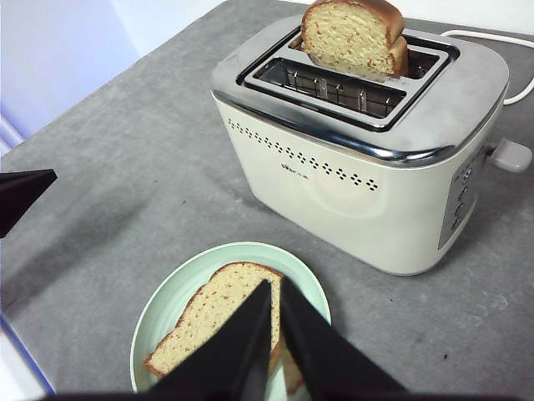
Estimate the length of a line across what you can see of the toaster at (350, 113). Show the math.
Real span: about 26.5 cm
Endpoints: (236, 50), (478, 184)
Apparent span = sqrt((478 - 236)^2 + (184 - 50)^2) = 277 px
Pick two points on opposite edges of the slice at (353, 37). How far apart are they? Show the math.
Real span: about 9.1 cm
Endpoints: (302, 37), (402, 37)
Apparent span = 402 - 302 = 100 px
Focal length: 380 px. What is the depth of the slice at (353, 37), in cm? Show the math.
Depth = focal length * real span / apparent span = 380 * 9.1 / 100 = 34.6 cm
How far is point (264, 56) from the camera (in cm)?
37.6
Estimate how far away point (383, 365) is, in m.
0.342
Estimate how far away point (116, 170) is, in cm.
61.2
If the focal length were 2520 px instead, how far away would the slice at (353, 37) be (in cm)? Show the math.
Depth = focal length * real span / apparent span = 2520 * 9.1 / 100 = 229.3 cm
